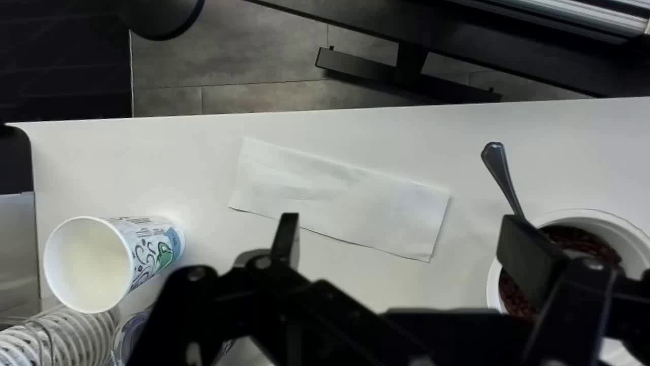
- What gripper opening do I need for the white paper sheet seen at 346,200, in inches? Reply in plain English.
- To grasp the white paper sheet seen at 346,200, the gripper must open about 3.2 in.
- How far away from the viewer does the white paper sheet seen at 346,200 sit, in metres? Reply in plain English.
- From the lens, the white paper sheet seen at 346,200 is about 0.403 m away.
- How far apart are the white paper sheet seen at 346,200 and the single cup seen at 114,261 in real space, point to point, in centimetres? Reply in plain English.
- The distance from the white paper sheet seen at 346,200 to the single cup seen at 114,261 is 25.9 cm.
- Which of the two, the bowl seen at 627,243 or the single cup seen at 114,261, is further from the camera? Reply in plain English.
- Between the single cup seen at 114,261 and the bowl seen at 627,243, the one that lies farther from the camera is the single cup.
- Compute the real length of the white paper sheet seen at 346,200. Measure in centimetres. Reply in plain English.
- The overall length of the white paper sheet seen at 346,200 works out to 23.1 cm.
